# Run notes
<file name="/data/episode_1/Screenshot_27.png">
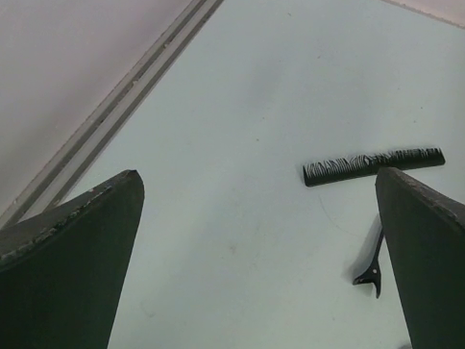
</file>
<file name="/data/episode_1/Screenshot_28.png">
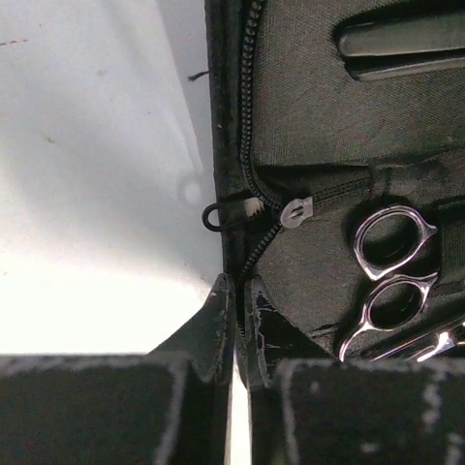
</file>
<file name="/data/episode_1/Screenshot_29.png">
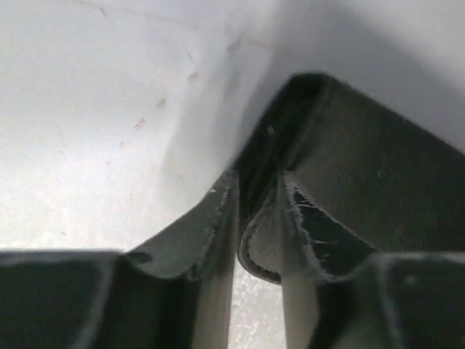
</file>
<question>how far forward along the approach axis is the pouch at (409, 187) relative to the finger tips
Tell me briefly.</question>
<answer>36 mm forward.</answer>
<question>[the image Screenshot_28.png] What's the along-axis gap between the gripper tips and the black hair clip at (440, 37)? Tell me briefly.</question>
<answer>31 mm ahead.</answer>
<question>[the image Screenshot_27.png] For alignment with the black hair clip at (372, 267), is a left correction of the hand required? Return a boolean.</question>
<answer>false</answer>
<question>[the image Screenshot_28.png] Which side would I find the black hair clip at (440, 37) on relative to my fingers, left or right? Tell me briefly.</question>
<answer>The black hair clip at (440, 37)? right.</answer>
